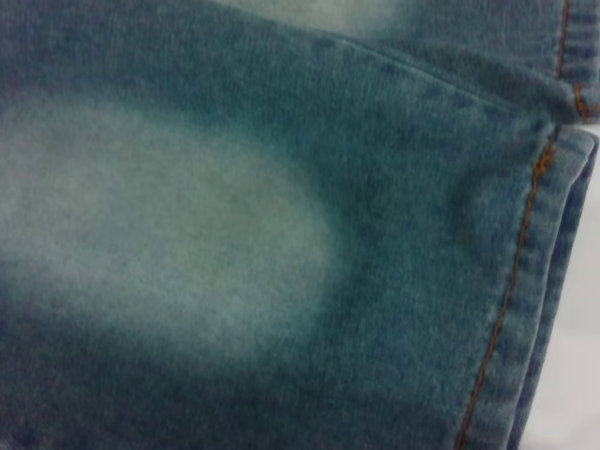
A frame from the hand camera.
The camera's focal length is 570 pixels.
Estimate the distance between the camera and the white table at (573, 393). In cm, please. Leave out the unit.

22.0

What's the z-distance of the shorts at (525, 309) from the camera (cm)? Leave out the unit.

22.3

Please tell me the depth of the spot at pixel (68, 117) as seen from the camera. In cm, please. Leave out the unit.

25.4

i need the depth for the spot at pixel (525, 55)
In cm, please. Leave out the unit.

25.9

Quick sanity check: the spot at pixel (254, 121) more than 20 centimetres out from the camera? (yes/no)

yes

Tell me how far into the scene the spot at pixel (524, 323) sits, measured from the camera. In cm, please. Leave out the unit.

22.2

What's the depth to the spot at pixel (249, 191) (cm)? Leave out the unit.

24.5

